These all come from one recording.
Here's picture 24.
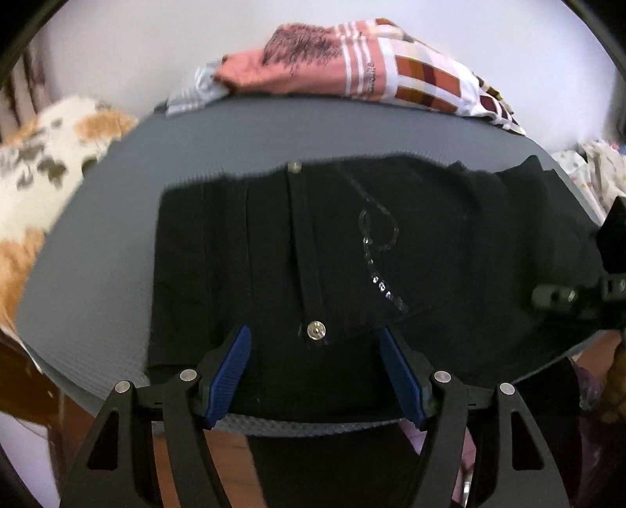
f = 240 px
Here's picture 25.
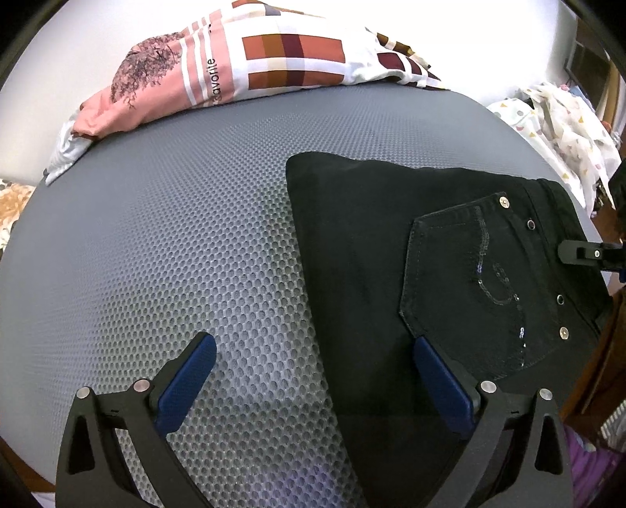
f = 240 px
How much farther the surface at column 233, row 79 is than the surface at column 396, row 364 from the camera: 16.4 centimetres.
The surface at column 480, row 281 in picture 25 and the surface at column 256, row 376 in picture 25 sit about 14.2 centimetres from each other.
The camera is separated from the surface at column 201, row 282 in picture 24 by 12.6 centimetres.
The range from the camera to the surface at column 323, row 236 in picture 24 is 14.7 centimetres.
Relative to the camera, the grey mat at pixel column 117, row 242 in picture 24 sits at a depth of 18.8 centimetres.
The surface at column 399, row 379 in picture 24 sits 8.5 centimetres from the camera.
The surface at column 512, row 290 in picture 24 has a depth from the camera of 14.0 centimetres.
